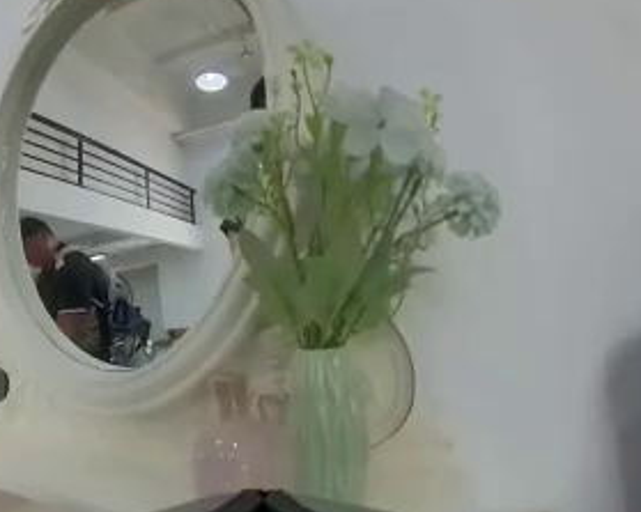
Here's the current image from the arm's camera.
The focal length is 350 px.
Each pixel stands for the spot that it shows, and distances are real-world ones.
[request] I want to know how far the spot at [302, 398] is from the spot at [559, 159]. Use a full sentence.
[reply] The distance from the spot at [302, 398] to the spot at [559, 159] is 32.2 centimeters.
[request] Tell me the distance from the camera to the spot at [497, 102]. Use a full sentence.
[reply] The distance between the lens and the spot at [497, 102] is 32.1 centimeters.
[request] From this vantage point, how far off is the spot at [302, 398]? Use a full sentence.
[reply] The z-distance from the camera to the spot at [302, 398] is 19.9 centimeters.
